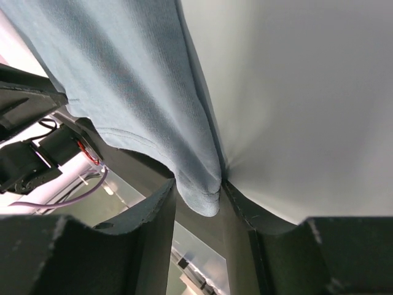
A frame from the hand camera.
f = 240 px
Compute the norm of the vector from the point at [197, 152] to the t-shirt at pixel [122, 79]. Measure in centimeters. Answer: 5.7 centimeters
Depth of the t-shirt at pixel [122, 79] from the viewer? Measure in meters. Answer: 0.131 meters
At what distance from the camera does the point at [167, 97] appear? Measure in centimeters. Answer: 11.1 centimeters
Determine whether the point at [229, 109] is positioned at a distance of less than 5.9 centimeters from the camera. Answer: No
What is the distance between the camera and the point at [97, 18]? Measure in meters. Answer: 0.115 meters
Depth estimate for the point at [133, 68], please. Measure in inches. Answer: 4.7 inches
